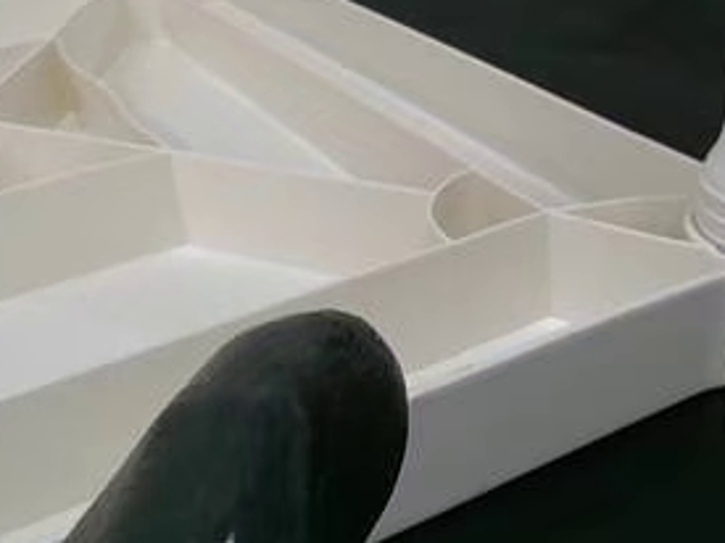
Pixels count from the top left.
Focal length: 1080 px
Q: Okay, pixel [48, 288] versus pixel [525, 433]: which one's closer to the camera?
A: pixel [525, 433]
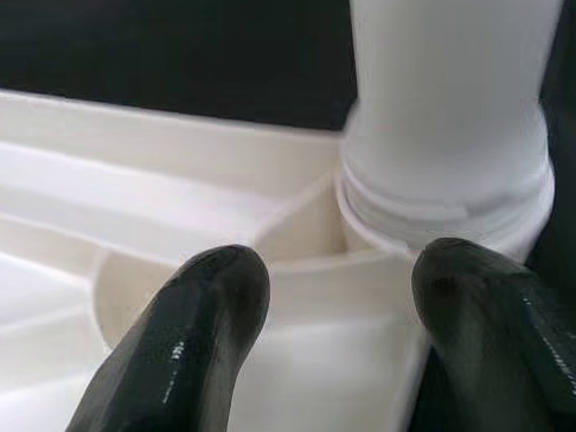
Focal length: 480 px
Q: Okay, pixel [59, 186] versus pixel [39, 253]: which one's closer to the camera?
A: pixel [39, 253]
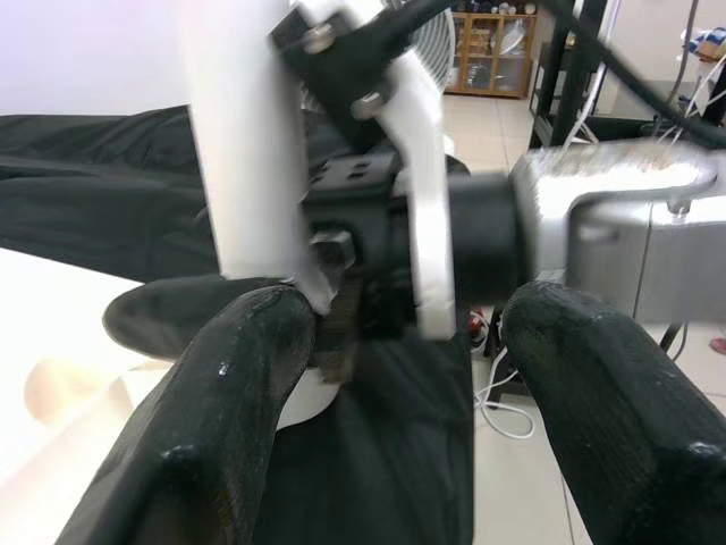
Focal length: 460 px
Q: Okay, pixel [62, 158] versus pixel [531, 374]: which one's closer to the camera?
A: pixel [531, 374]
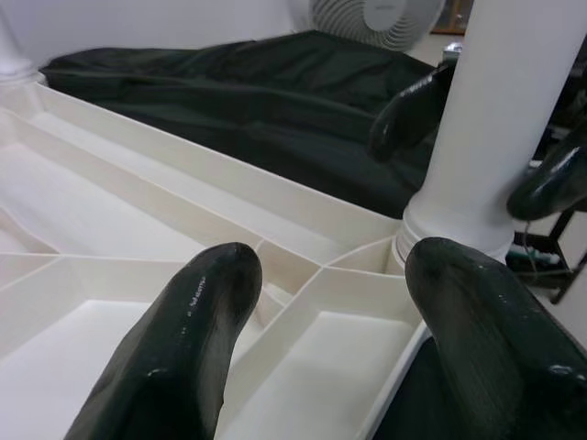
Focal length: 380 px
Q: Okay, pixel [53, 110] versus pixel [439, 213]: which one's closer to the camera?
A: pixel [439, 213]
